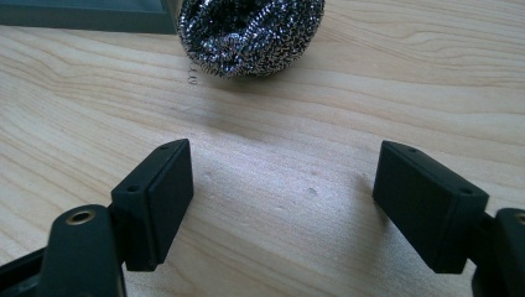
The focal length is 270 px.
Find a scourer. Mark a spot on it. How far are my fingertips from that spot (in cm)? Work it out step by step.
Where the fingertips would meet: pixel (283, 164), depth: about 11.2 cm
Scourer: pixel (250, 31), depth: about 9.2 cm
Ahead = object depth - fingertip depth = 9.2 - 11.2 = -2.0 cm
Right of the fingertips: about -1.3 cm
Down from the fingertips: about -4.7 cm
Distance = sqrt(ahead^2 + right^2 + down^2) = sqrt((-2.0)^2 + (-1.3)^2 + (-4.7)^2) = 5.3 cm
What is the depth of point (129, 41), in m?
0.144
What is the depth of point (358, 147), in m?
0.116
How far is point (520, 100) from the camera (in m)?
0.129
